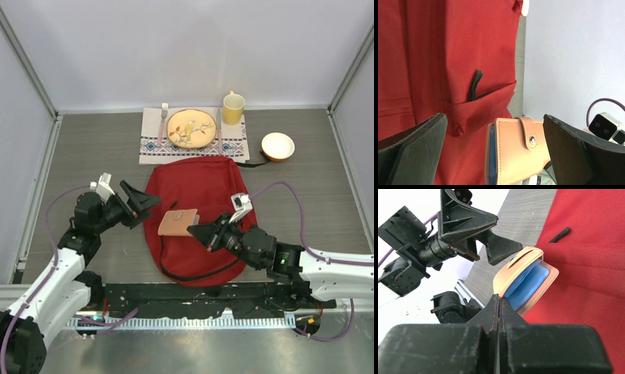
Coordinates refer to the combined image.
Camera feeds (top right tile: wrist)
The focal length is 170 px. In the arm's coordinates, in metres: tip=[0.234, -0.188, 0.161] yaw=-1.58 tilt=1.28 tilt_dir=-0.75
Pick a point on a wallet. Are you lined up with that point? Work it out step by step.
Wallet: at (515, 153)
Where the gripper would land, going straight down: (420, 109)
Error right in the picture ≈ 0.040 m
Error up in the picture ≈ -0.052 m
Picture right, in the arm's axes = (cos(yaw), sin(yaw)) = (cos(-1.58), sin(-1.58)) = (-0.009, -1.000)
Picture up, in the arm's axes = (-sin(yaw), cos(yaw)) = (1.000, -0.009)
Move = error right × picture right + error up × picture up = 0.040 × (-0.009, -1.000) + (-0.052) × (1.000, -0.009) = (-0.052, -0.040) m
Goal = tip + move = (0.234, -0.188) + (-0.052, -0.040) = (0.182, -0.228) m
Length of the move = √((-0.052)² + (-0.040)²) = 0.066 m
Lined up (within 0.02 m)? 0.066 ≥ 0.02, so no
